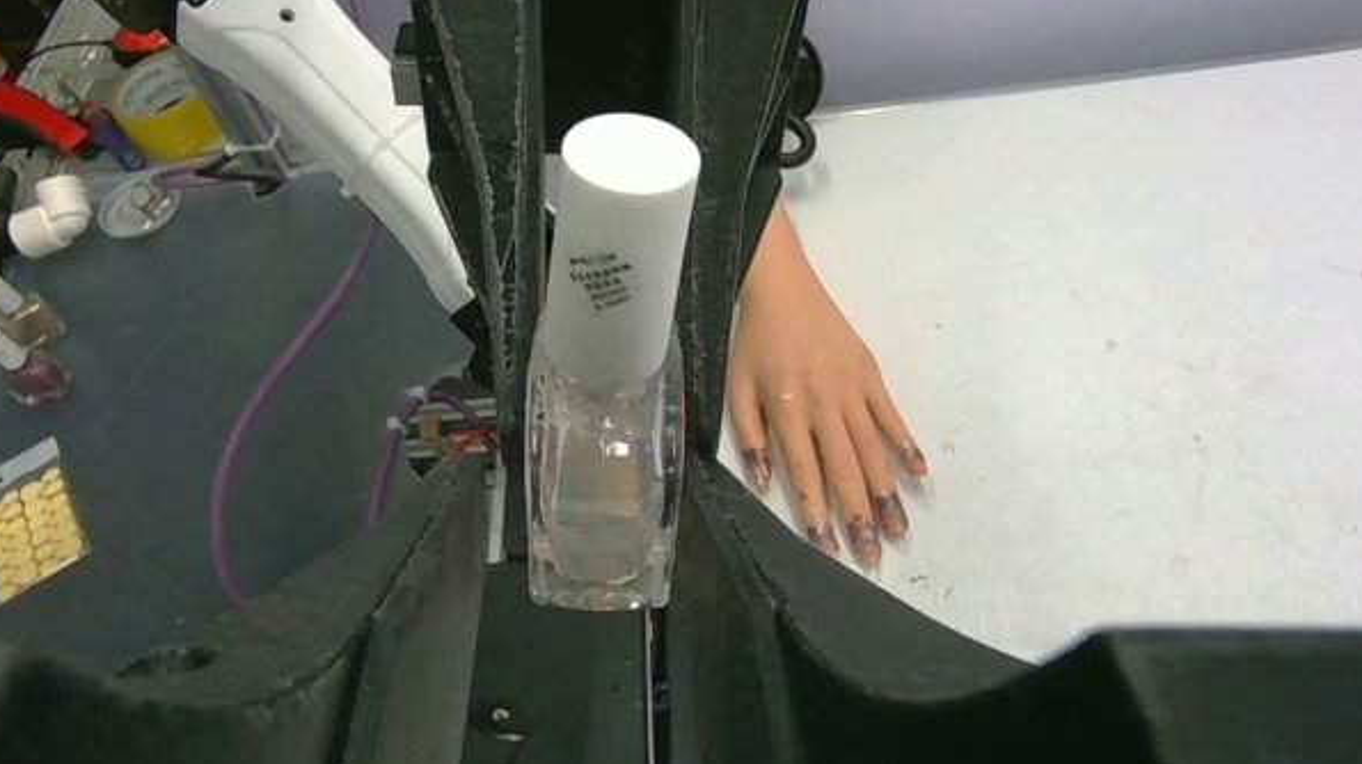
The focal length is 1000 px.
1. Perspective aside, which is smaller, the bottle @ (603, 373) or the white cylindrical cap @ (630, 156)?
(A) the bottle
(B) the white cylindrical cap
B
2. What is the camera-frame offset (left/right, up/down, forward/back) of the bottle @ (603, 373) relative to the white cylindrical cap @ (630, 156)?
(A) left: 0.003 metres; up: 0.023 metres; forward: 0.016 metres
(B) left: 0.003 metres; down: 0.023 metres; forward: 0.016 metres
B
